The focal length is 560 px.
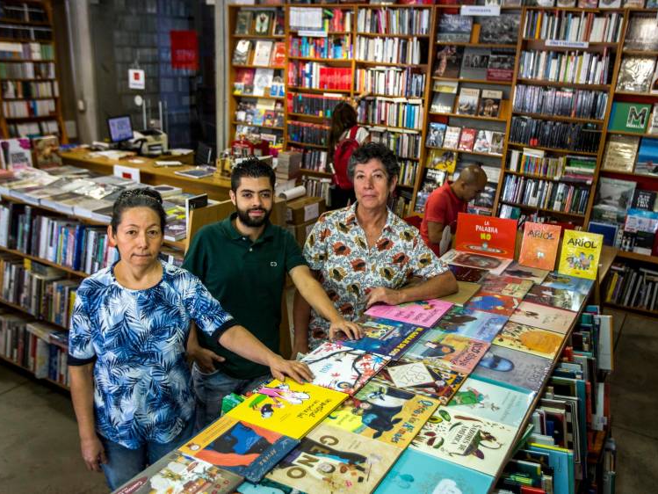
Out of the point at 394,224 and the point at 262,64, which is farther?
the point at 262,64

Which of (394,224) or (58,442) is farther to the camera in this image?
(58,442)

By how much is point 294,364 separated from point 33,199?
9.41 ft

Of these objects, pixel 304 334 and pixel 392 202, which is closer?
pixel 304 334

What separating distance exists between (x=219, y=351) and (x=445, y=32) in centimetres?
490

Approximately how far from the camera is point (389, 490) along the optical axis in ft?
4.20

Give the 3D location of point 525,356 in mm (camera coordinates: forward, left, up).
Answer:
(1944, -686, -381)

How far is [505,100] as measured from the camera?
238 inches

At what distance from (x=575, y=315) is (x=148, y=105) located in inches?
317

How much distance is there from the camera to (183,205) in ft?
12.8

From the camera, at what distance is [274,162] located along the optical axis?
484cm

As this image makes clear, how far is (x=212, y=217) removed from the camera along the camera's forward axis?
3214 millimetres

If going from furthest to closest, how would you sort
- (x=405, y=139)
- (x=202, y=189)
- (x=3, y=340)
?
(x=405, y=139)
(x=202, y=189)
(x=3, y=340)

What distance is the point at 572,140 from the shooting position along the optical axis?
562cm

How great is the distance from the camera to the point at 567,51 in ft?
18.3

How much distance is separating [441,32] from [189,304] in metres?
5.16

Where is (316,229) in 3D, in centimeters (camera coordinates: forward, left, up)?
(248, 5, 8)

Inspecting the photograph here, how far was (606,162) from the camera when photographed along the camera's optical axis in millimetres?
5548

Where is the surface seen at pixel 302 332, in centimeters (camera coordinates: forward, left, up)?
(252, 12, -39)

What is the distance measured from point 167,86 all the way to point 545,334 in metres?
7.91

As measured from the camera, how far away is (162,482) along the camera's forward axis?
130cm

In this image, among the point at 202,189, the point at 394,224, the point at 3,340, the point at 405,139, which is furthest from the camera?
the point at 405,139

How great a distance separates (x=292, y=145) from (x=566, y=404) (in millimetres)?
6093
